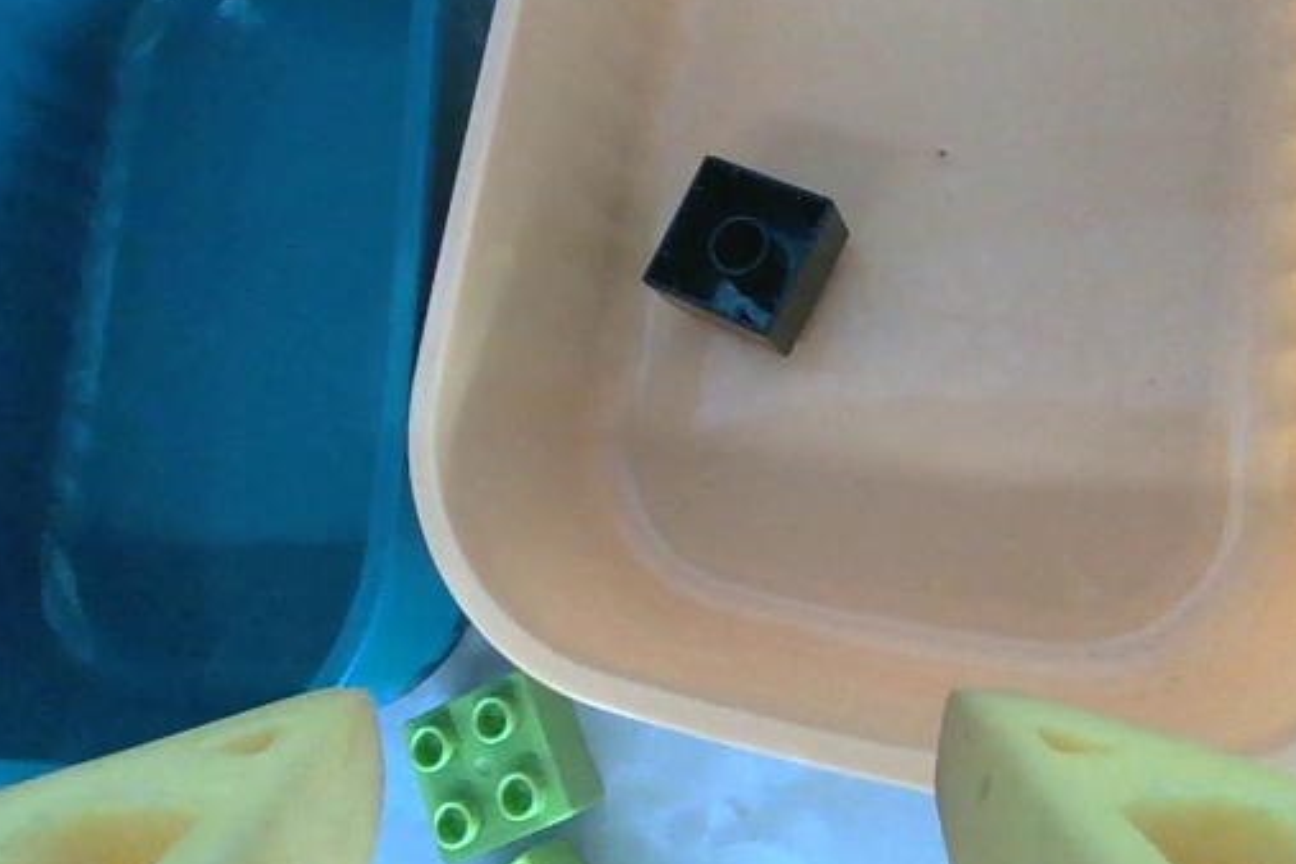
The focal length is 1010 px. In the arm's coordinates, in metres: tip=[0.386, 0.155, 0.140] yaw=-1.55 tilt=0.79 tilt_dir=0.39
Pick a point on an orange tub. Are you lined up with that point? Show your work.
Orange tub: at (1064, 249)
Spot straight below the gripper: (812, 700)
Offset right in the picture ≈ 0.048 m
Offset up in the picture ≈ 0.089 m
Picture right, in the arm's axes = (cos(yaw), sin(yaw)) = (cos(-1.55), sin(-1.55)) = (0.021, -1.000)
Picture up, in the arm's axes = (-sin(yaw), cos(yaw)) = (1.000, 0.021)
Move = offset right × picture right + offset up × picture up = 0.048 × (0.021, -1.000) + 0.089 × (1.000, 0.021) = (0.090, -0.046) m
Target = tip + move = (0.386, 0.155) + (0.090, -0.046) = (0.476, 0.109) m
Distance to move = √(0.090² + (-0.046)²) = 0.101 m
Lined up (within 0.02 m)? 0.101 ≥ 0.02, so no
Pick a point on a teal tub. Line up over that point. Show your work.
Teal tub: at (221, 249)
Spot straight below the gripper: (812, 700)
Offset right in the picture ≈ -0.177 m
Offset up in the picture ≈ 0.120 m
Picture right, in the arm's axes = (cos(yaw), sin(yaw)) = (cos(-1.55), sin(-1.55)) = (0.021, -1.000)
Picture up, in the arm's axes = (-sin(yaw), cos(yaw)) = (1.000, 0.021)
Move = offset right × picture right + offset up × picture up = -0.177 × (0.021, -1.000) + 0.120 × (1.000, 0.021) = (0.116, 0.180) m
Target = tip + move = (0.386, 0.155) + (0.116, 0.180) = (0.502, 0.335) m
Distance to move = √(0.116² + 0.180²) = 0.214 m
Already lined up (within 0.02 m)? 0.214 ≥ 0.02, so no
